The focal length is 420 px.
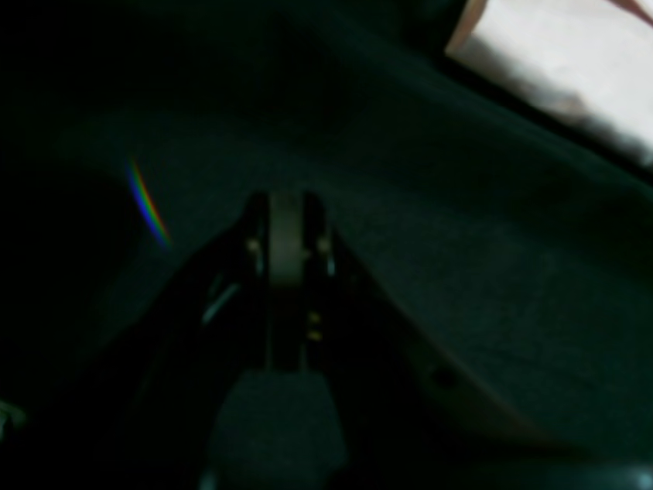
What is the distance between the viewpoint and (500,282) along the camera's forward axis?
0.600 feet

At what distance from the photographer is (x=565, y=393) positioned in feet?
0.597

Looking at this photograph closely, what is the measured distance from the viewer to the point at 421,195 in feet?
0.591

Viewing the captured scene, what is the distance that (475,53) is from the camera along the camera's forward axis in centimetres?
18.2

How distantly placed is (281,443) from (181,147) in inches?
4.78

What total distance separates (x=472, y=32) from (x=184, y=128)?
0.125m

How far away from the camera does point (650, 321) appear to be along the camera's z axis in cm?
19.2

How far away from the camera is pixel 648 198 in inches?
7.69

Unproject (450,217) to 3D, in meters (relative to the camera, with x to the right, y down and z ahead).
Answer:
(0.051, -0.012, 0.182)

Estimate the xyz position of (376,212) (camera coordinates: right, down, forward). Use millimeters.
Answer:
(20, -13, 176)

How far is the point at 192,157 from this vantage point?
6.49 inches

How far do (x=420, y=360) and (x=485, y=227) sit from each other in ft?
0.428

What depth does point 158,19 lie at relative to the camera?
0.162 meters

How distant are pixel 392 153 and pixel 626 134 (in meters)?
0.104
